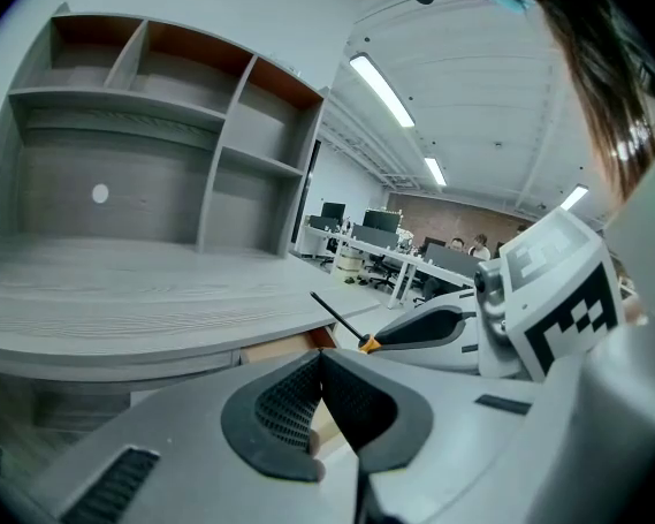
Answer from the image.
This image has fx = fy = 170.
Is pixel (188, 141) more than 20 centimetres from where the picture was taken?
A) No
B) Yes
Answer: B
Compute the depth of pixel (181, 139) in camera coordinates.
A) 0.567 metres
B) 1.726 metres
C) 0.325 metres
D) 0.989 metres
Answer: C
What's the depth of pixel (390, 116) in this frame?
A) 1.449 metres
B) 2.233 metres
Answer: B
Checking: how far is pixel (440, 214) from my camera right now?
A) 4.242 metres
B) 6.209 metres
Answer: A
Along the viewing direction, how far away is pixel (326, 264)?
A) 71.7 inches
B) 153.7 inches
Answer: B
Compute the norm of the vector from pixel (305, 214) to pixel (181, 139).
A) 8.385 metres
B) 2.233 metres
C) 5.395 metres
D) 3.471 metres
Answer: D
